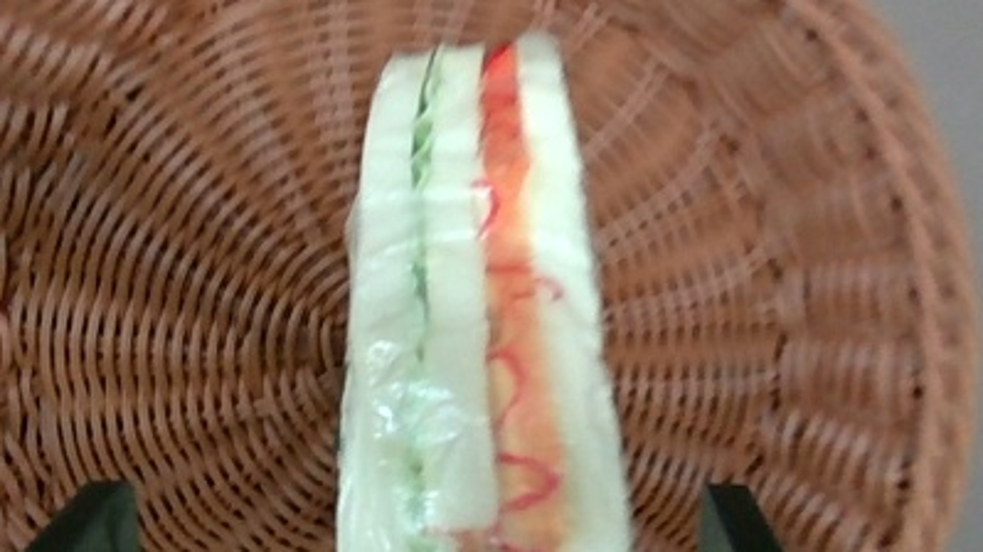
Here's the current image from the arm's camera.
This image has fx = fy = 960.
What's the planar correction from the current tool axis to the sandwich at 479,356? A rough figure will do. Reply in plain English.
Centering the claw on the sandwich at 479,356 means moving it 1cm right and 2cm up.

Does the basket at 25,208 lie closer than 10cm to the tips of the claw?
No.

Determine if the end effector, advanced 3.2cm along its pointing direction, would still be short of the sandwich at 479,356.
No.

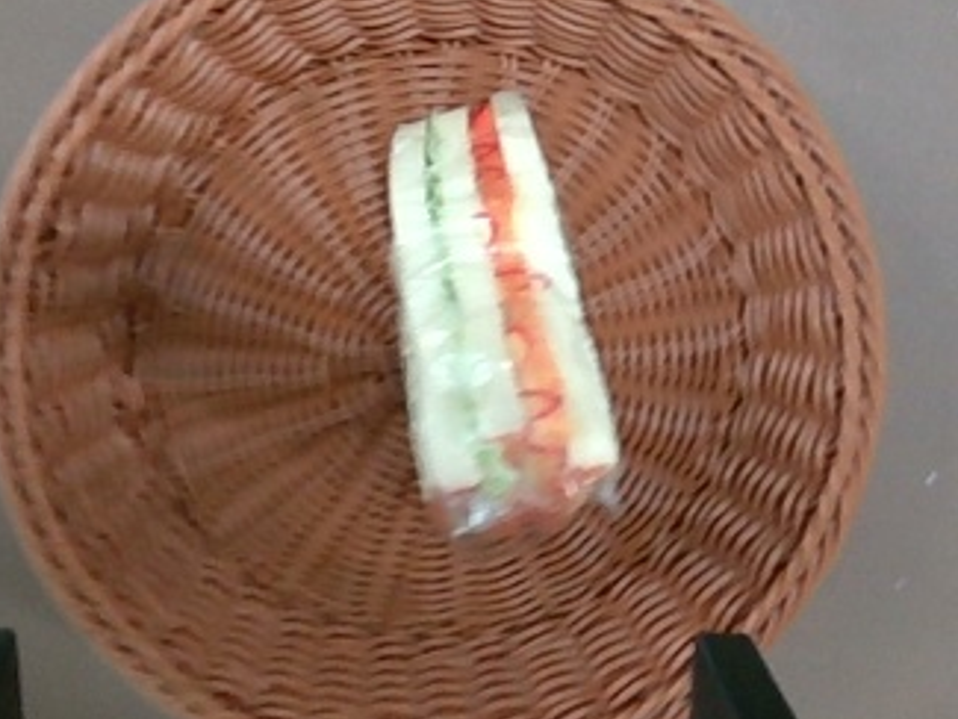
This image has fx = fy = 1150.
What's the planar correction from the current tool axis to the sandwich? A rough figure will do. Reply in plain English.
Centering the claw on the sandwich means moving it 3cm right and 2cm up.

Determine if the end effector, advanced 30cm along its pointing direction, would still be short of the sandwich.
No.

